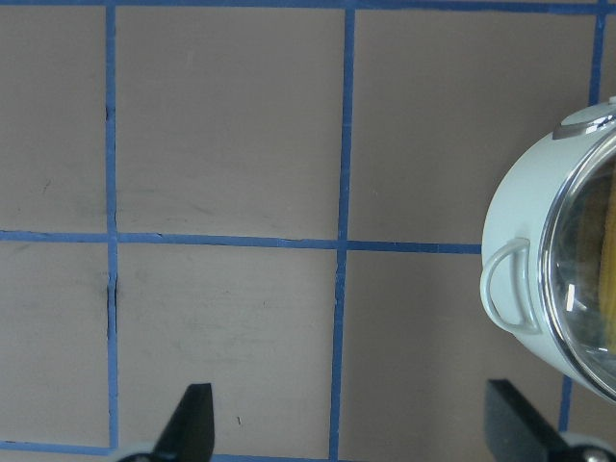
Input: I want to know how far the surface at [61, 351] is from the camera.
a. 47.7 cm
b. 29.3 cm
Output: a
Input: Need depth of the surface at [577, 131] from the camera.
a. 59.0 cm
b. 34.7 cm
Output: b
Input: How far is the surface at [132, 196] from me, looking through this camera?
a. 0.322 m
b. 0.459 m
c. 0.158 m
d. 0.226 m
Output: b
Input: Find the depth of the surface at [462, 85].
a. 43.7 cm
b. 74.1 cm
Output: a
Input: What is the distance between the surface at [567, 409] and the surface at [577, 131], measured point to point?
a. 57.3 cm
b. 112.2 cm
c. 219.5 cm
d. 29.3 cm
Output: d
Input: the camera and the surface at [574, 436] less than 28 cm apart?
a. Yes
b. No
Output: b
